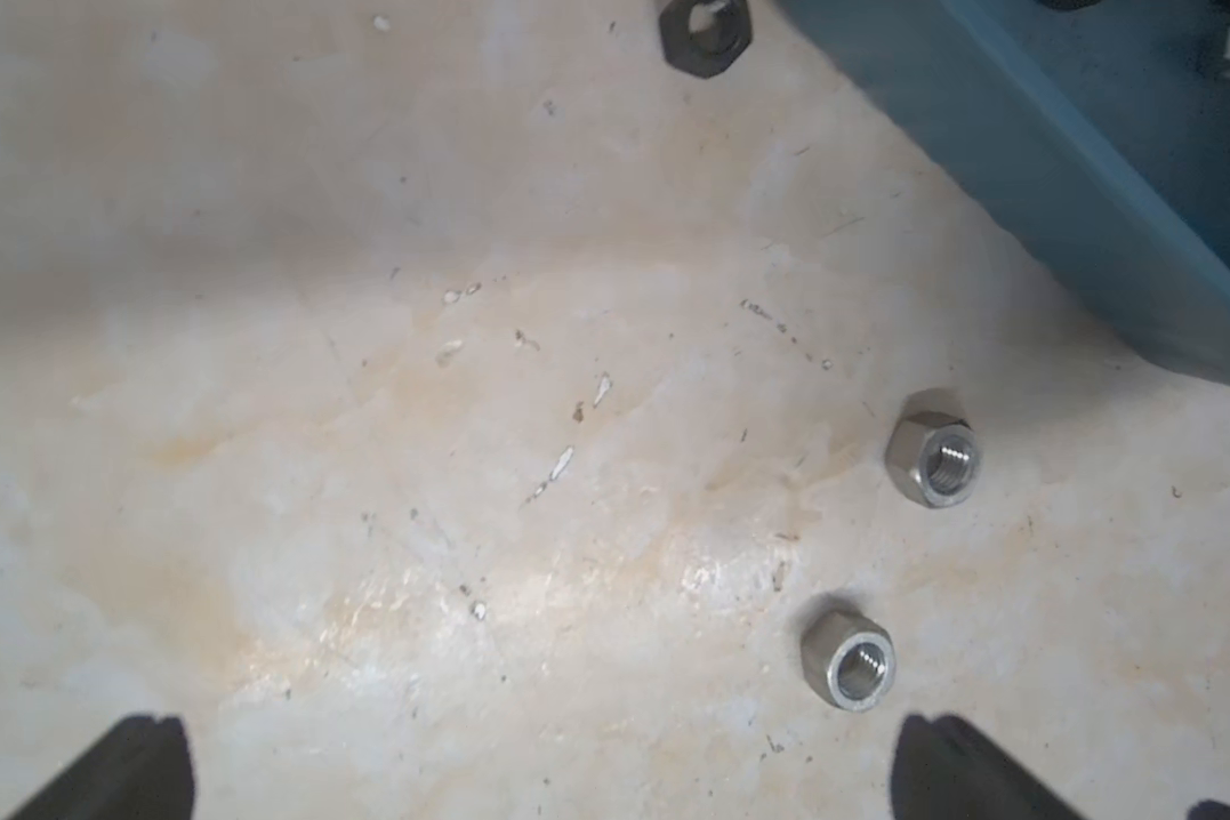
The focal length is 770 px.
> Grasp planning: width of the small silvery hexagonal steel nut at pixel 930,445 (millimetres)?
Roughly 26 mm.
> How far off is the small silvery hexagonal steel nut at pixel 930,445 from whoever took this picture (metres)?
Maybe 0.223 m.
